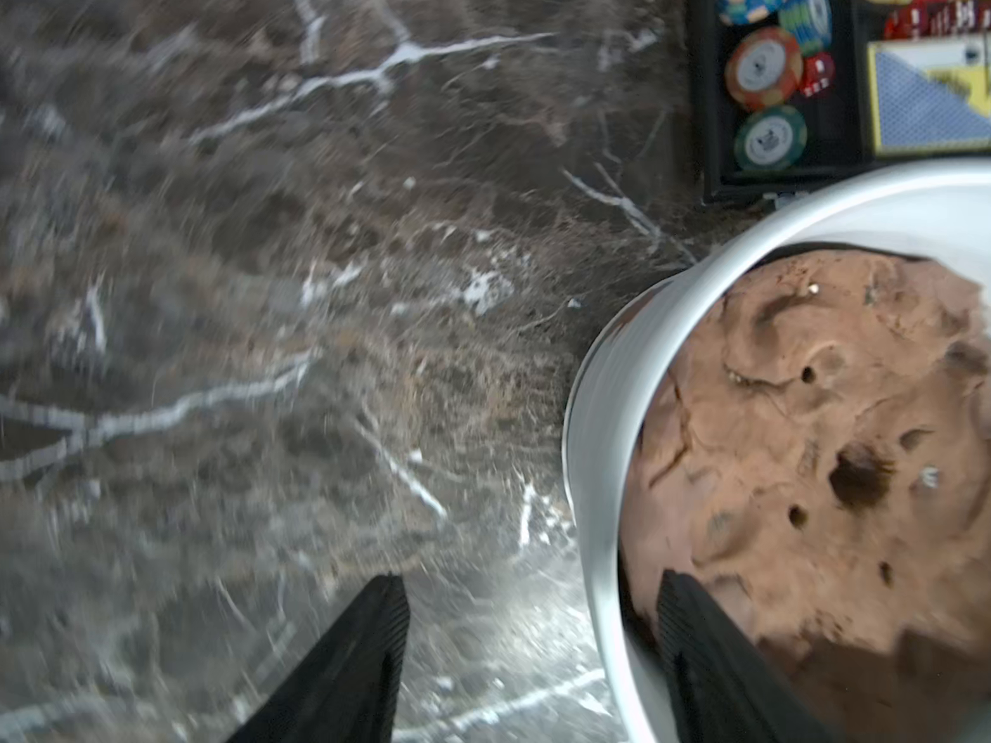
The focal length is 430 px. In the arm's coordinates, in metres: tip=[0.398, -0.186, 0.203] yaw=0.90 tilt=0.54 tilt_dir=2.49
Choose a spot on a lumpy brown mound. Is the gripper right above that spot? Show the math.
Lumpy brown mound: at (843, 480)
Spot straight below the gripper: (535, 452)
Gap right in the image ≈ 0.118 m
Gap up in the image ≈ 0.009 m (measured in the arm's xy plane; from this camera angle, the point appears below the landing spot)
Image right, in the arm's axes = (cos(yaw), sin(yaw)) = (cos(0.90), sin(0.90)) = (0.622, 0.783)
Image up, in the arm's axes = (-sin(yaw), cos(yaw)) = (-0.783, 0.622)
Move = gap right × image right + gap up × image up = 0.118 × (0.622, 0.783) + 0.009 × (-0.783, 0.622) = (0.066, 0.098) m
New position = tip + move = (0.398, -0.186) + (0.066, 0.098) = (0.464, -0.088) m
Length of the move = √(0.066² + 0.098²) = 0.118 m
Lined up (within 0.02 m)? 0.118 ≥ 0.02, so no
